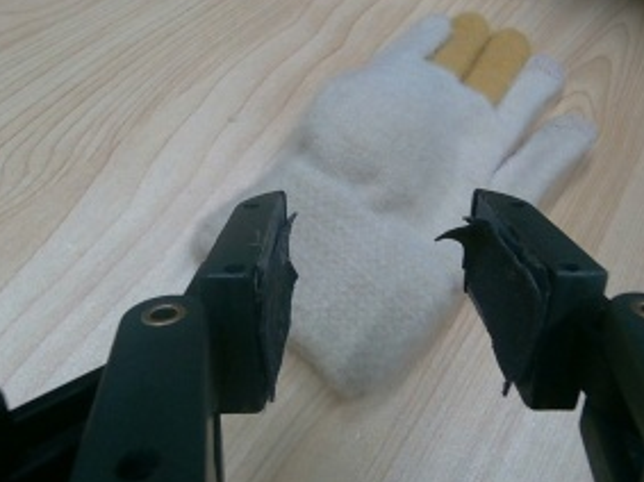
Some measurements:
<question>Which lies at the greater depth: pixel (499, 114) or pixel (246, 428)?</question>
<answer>pixel (499, 114)</answer>
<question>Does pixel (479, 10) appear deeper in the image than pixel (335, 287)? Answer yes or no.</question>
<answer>Yes</answer>
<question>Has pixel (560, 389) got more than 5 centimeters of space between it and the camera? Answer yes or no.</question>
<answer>Yes</answer>
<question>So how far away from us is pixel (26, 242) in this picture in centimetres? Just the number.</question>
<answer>16.9</answer>
